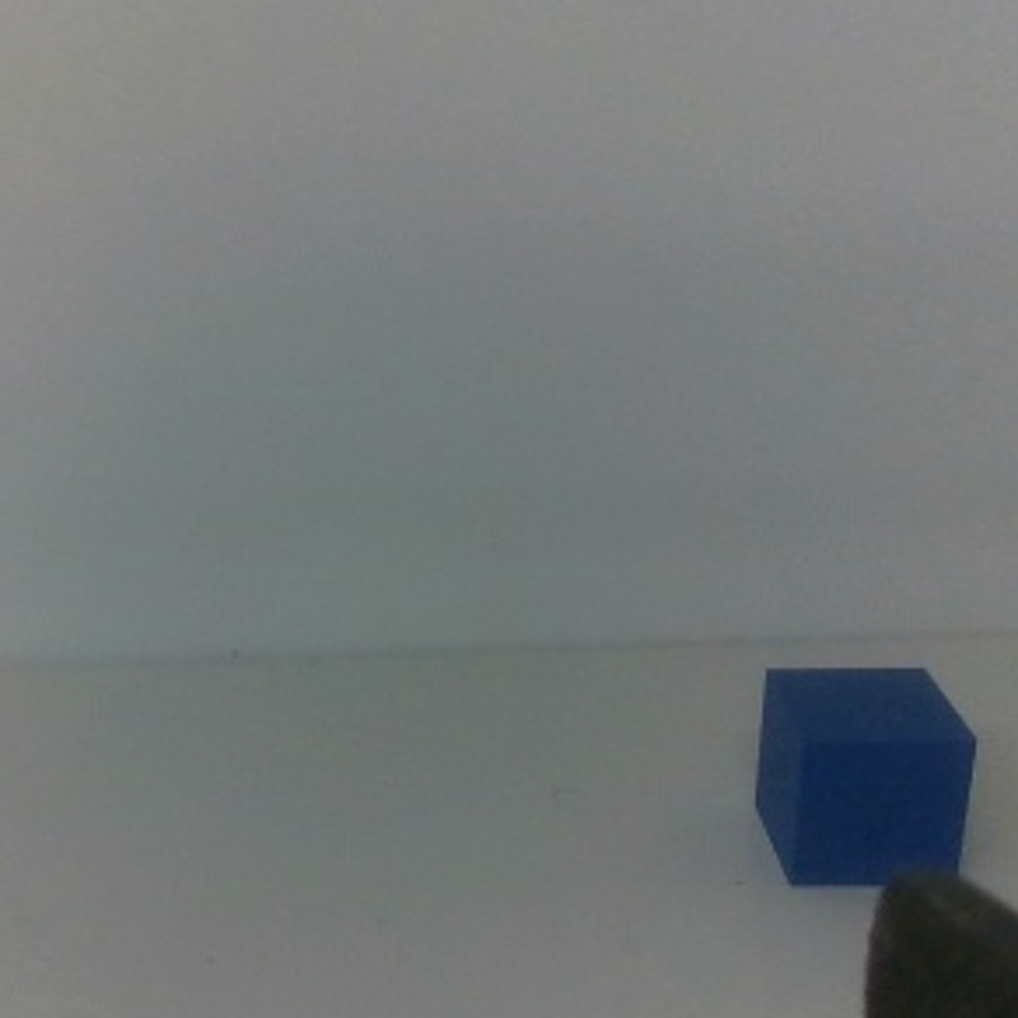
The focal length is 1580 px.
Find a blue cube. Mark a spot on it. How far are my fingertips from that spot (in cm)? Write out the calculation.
Where the fingertips would meet: at (383, 1008), depth ≈ 11.9 cm
Blue cube: at (865, 732), depth ≈ 46.4 cm
Forward = object depth - fingertip depth = 46.4 - 11.9 = 34.5 cm
Right of the fingertips ≈ 15.2 cm
Down from the fingertips ≈ 0.9 cm
Total distance = sqrt(forward^2 + right^2 + down^2) = sqrt(34.5^2 + 15.2^2 + 0.9^2) = 37.7 cm
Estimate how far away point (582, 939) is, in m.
0.465
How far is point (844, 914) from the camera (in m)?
0.475
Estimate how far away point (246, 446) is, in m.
0.618
